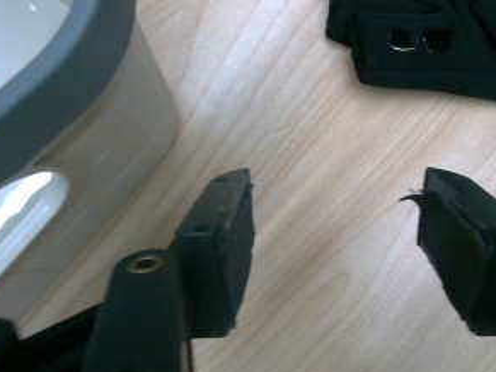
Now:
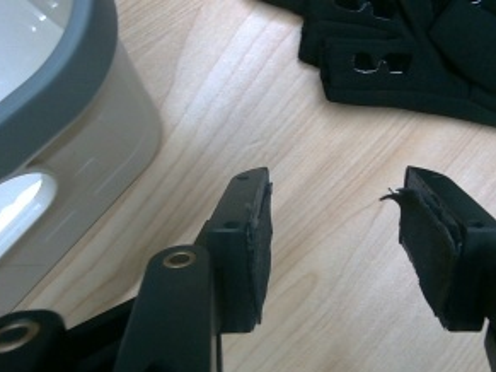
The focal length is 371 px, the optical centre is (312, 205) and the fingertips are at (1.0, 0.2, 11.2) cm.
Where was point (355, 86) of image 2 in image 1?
[391, 66]
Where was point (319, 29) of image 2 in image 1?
[350, 3]
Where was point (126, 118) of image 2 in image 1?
[143, 106]
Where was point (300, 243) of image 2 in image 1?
[331, 240]
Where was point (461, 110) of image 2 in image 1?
out of view
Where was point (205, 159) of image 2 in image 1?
[226, 149]
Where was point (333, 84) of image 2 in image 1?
[367, 64]
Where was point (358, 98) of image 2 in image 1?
[393, 80]
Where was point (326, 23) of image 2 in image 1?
out of view
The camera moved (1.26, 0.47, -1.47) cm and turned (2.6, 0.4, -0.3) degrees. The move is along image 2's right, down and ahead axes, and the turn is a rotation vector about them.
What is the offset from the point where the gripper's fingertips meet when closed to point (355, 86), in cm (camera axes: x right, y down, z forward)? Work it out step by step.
Same point in image 1: (391, 66)
Lens distortion: small
With the camera's turn undone = (391, 66) rotated by (-2.6, -0.4, 0.3) degrees = (388, 85)
Shift in x = 388 - 355 = 33 px
Pixels from centre = 388 - 312 = 76 px
Depth = (focal length * move right - pixels from centre * move ahead) / shift = (371 * 1.26 - 76 * (-1.47)) / 33 = (467.46 - (-111.72)) / 33 = 579.18 / 33 = 17.6 cm
Right of the camera = (x - centre x) * depth / focal length = (355 - 312) * 17.6 / 371 = 2.0 cm
Down from the camera = (y - centre y) * depth / focal length = (86 - 205) * 17.6 / 371 = -5.6 cm
Offset = (right, down, depth) - fingertips = (2.0, -5.6, 17.6) - (1.0, 0.2, 11.2) = (1.0, -5.8, 6.4) cm
Would closing now pinch that exact spot? no
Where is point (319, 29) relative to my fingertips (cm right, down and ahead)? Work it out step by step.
Same point in image 1: (350, 3)
Lens distortion: small
With the camera's turn undone = (350, 3) rotated by (-2.6, -0.4, 0.3) degrees = (348, 25)
Shift in x = 348 - 319 = 29 px
Pixels from centre = 348 - 312 = 36 px
Depth = (focal length * move right - pixels from centre * move ahead) / shift = (371 * 1.26 - 36 * (-1.47)) / 29 = (467.46 - (-52.92)) / 29 = 520.38 / 29 = 17.9 cm
Right of the camera = (x - centre x) * depth / focal length = (319 - 312) * 17.9 / 371 = 0.3 cm
Down from the camera = (y - centre y) * depth / focal length = (29 - 205) * 17.9 / 371 = -8.5 cm
Offset = (right, down, depth) - fingertips = (0.3, -8.5, 17.9) - (1.0, 0.2, 11.2) = (-0.7, -8.7, 6.7) cm
Would closing now pinch that exact spot? no
